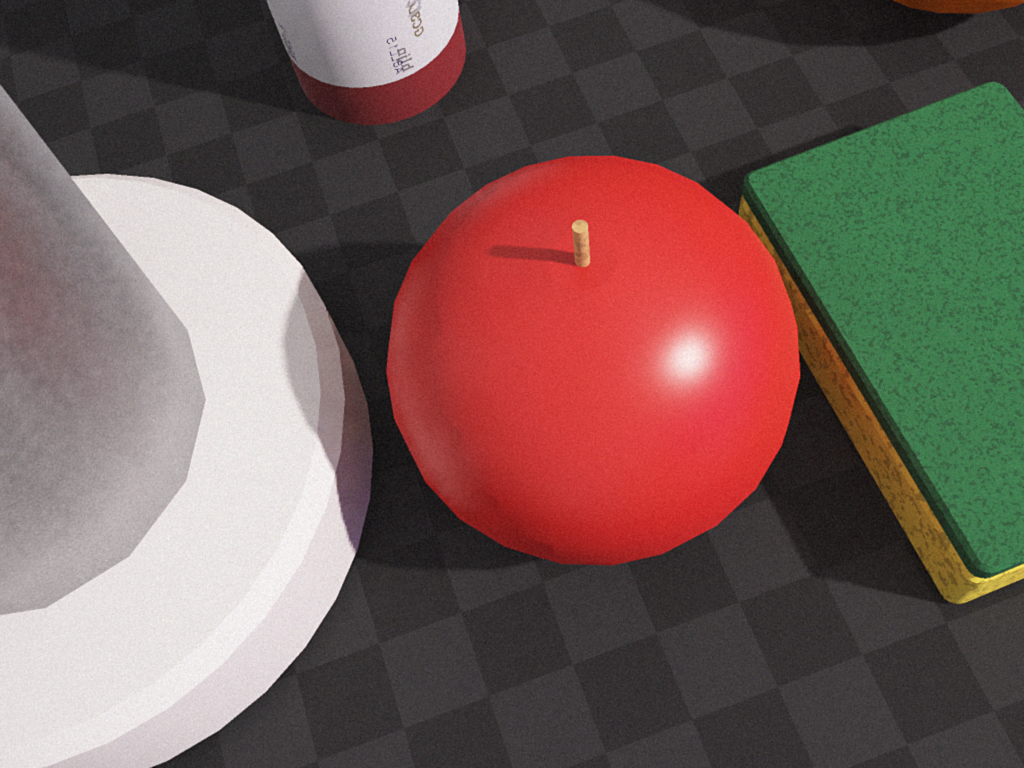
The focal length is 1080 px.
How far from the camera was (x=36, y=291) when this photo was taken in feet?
0.521

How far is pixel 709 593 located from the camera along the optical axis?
22.8cm

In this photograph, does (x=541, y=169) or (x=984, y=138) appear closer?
(x=541, y=169)

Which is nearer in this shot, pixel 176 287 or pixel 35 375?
pixel 35 375

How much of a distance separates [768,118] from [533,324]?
5.28 inches

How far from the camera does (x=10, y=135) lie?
6.15 inches

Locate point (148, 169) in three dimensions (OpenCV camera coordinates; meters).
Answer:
(-0.099, -0.058, 0.294)

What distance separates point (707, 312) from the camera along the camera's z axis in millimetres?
180

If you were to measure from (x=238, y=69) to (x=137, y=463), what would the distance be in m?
0.152

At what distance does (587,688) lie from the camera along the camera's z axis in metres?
0.222

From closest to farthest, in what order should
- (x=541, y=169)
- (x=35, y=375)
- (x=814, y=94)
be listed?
(x=35, y=375) < (x=541, y=169) < (x=814, y=94)

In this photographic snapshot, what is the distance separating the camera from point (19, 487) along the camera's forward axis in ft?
0.563

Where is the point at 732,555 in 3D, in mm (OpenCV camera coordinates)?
(47, 37, 231)

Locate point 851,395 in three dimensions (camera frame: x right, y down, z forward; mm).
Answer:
(72, 2, 228)

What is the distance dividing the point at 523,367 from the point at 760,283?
0.046 metres

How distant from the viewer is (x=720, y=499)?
0.626 ft

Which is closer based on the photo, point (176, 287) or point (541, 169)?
point (541, 169)

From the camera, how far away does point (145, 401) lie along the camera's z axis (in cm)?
19.4

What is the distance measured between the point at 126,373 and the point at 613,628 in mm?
110

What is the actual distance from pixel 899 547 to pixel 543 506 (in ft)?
0.293

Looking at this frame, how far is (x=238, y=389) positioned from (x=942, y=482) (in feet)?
0.461

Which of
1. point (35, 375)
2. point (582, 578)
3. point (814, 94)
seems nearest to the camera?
point (35, 375)

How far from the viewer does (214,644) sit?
0.654 ft
